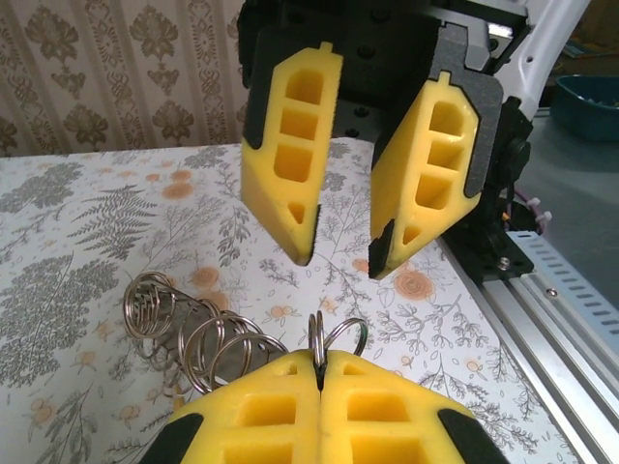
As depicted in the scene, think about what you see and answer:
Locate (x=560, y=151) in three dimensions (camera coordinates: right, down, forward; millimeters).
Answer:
(408, -134, 614)

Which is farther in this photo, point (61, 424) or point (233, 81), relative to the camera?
point (233, 81)

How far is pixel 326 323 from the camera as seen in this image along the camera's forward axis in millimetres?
341

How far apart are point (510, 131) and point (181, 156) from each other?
0.457 metres

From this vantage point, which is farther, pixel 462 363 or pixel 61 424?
pixel 462 363

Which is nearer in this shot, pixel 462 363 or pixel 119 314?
pixel 462 363

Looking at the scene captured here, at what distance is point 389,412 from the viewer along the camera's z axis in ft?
0.235

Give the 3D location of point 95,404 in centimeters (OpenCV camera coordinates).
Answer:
(-16.3, 12.9, 27.8)

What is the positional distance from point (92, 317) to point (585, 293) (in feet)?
1.562

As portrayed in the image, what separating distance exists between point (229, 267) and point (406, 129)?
0.304m

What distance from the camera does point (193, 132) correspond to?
65.7cm

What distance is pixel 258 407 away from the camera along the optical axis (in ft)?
0.237

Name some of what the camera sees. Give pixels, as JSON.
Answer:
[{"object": "small split ring", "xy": [317, 340]}]

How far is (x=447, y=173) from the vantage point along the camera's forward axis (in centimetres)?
11.6

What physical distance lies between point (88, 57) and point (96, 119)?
9.8 centimetres

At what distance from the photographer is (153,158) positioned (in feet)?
1.903

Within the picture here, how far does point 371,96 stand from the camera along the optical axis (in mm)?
153

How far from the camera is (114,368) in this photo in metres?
0.302
